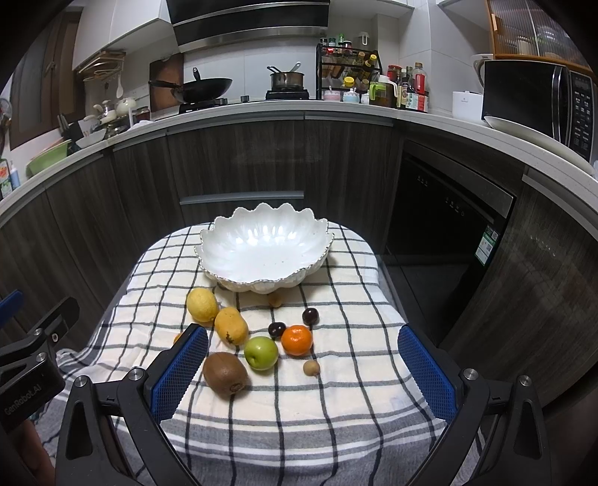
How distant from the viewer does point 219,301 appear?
405mm

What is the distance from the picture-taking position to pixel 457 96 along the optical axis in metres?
0.613

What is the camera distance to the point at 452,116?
0.737 metres

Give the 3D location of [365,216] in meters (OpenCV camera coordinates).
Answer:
(0.293, -0.191, 1.034)

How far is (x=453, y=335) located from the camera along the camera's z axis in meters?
0.528

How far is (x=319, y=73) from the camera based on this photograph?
967mm

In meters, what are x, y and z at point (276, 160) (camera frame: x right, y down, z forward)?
(-0.109, -0.396, 0.879)

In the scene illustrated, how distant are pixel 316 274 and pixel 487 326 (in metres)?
0.423

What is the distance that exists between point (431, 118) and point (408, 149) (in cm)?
24.1

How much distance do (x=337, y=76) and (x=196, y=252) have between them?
1.263 metres

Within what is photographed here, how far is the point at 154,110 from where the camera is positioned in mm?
1080

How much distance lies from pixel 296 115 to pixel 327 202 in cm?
40.4

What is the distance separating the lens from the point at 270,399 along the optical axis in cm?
26.4

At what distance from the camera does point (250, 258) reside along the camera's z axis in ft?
1.654

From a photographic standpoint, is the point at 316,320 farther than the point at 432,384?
Yes

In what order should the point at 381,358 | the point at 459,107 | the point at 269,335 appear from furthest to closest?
the point at 459,107
the point at 269,335
the point at 381,358

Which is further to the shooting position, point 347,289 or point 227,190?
point 227,190
